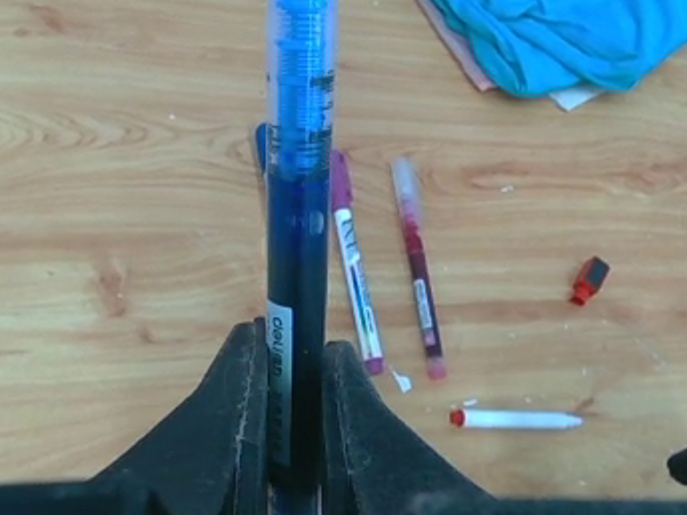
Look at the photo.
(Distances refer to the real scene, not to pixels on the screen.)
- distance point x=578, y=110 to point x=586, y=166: 47 mm
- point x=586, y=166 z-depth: 555 mm
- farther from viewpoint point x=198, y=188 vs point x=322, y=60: point x=198, y=188
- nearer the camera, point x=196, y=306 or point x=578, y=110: point x=196, y=306
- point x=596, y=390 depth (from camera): 482 mm
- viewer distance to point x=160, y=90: 470 mm
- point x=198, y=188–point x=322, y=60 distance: 354 mm
